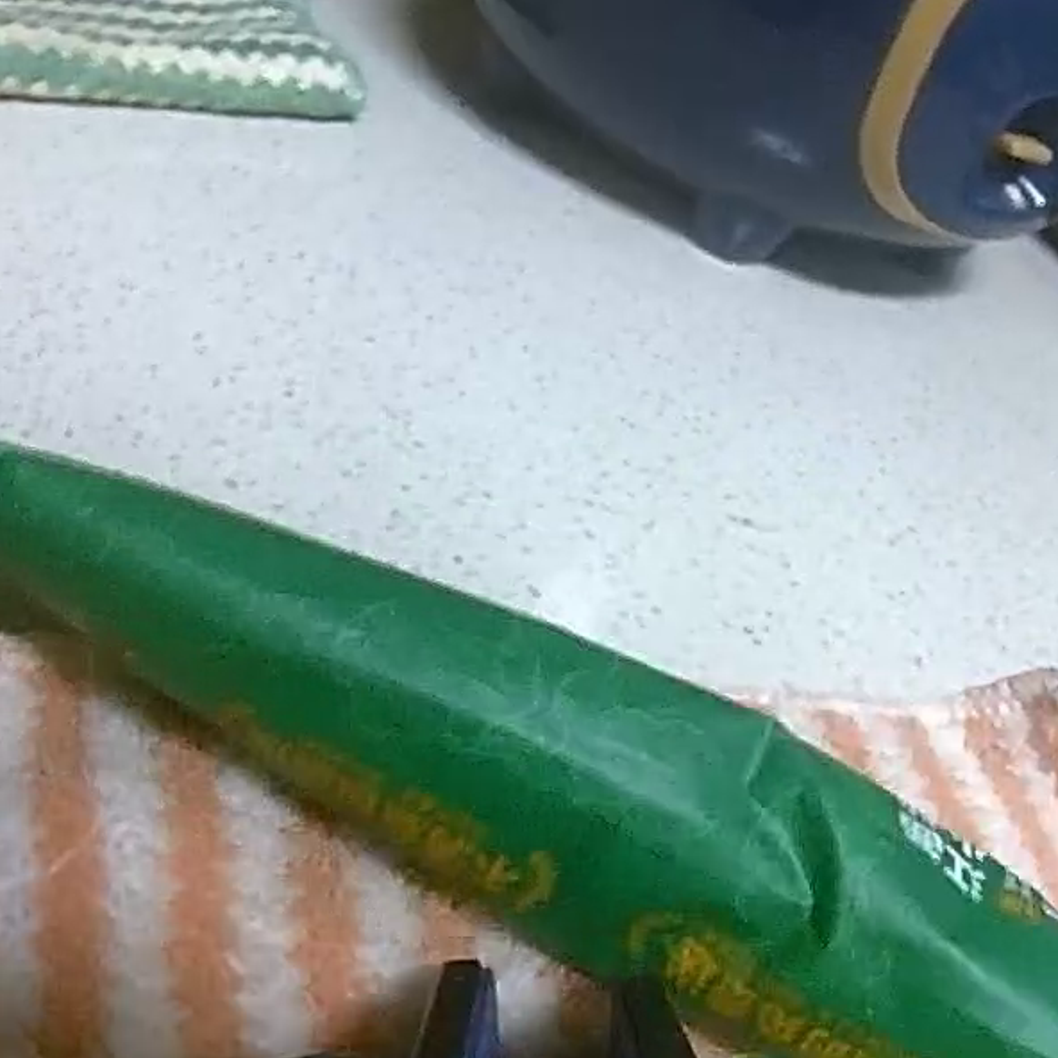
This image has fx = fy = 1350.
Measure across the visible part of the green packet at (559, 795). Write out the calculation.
Real size ~ 3.6 cm
Endpoints: (500, 918), (627, 658)
Apparent size = sqrt((627 - 500)**2 + (918 - 658)**2) = 289 px
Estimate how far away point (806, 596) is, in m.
0.270
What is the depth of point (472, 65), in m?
0.430
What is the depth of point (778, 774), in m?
0.152
